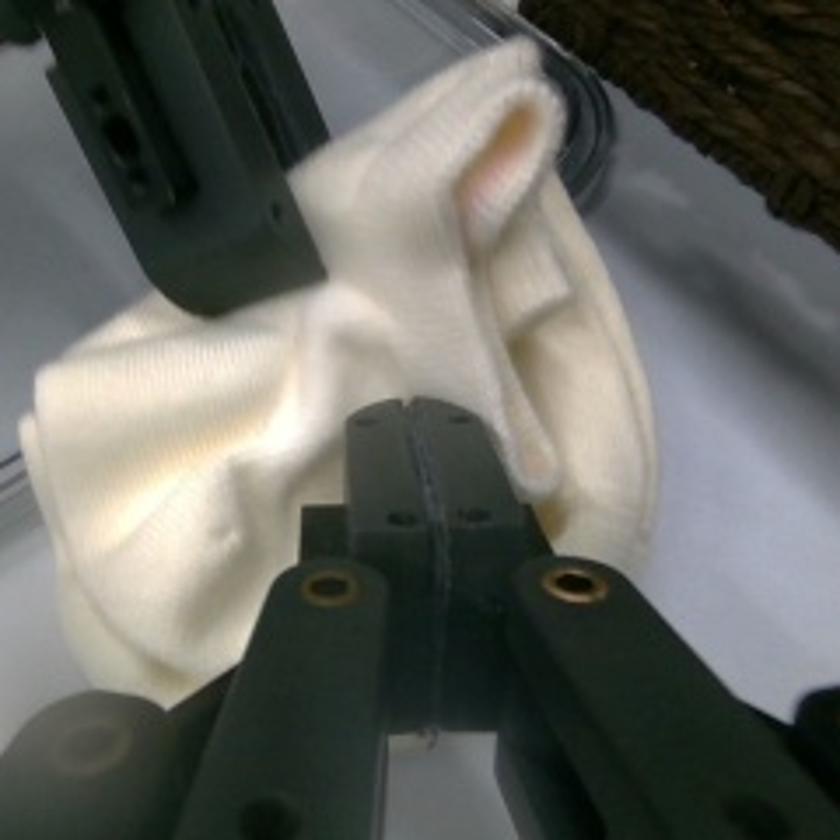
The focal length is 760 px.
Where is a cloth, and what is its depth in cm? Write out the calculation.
Location: (180, 428)
Edges: (31, 466), (610, 290)
Span in pixels = √((610 - 31)² + (466 - 290)²) = 605 px
Actual span ≈ 7.5 cm
Distance from the camera = focal length × actual span / span in pixels = 760 × 7.5 / 605 = 9.4 cm
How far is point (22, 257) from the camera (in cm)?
16.0
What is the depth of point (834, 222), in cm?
13.1
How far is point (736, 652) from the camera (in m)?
0.109
